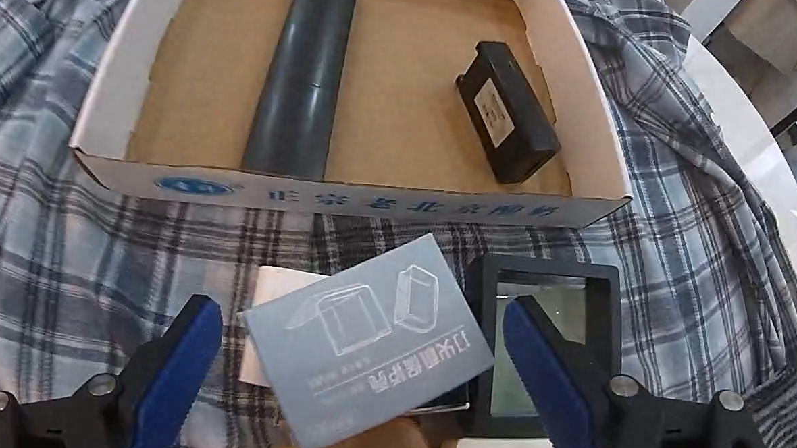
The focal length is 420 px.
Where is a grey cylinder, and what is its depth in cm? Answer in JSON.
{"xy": [297, 104], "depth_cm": 18.6}
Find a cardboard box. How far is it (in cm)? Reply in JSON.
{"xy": [162, 126], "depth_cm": 18.1}
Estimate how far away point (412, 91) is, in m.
0.217
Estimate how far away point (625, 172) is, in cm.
17.0
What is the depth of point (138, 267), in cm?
15.4
